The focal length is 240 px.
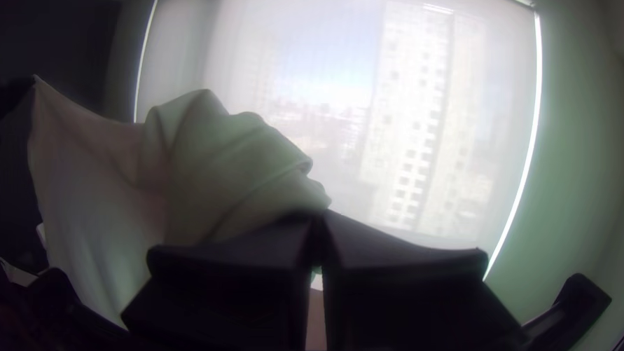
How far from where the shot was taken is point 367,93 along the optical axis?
0.744 m

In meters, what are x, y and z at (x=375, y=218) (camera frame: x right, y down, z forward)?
(0.230, 0.159, 0.849)

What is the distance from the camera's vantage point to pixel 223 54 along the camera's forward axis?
2.813 ft

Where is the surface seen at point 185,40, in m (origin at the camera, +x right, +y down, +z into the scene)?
(-0.615, -0.621, 0.898)

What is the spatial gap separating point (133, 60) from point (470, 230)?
76.49 inches

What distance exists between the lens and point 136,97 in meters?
1.084

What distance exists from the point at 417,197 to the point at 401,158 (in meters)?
0.153

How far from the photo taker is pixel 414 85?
691 millimetres

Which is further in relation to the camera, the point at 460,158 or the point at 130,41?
the point at 130,41

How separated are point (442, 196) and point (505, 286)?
1.915 ft

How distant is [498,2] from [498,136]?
51.2cm

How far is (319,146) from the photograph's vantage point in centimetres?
83.7

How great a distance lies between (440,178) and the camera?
0.744 meters

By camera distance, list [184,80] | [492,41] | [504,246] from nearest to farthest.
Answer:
[492,41] < [504,246] < [184,80]

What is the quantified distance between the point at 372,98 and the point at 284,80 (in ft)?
1.048

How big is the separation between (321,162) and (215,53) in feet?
2.112

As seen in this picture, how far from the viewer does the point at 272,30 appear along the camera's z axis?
774 millimetres

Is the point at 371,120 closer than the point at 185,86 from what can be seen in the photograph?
Yes

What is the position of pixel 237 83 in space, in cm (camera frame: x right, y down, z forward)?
(-29.6, -35.6, 86.8)

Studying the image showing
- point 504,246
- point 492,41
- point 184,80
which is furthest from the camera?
point 184,80

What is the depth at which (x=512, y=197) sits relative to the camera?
0.668m

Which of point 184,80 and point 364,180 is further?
point 184,80

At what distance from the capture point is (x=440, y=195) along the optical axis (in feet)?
2.488
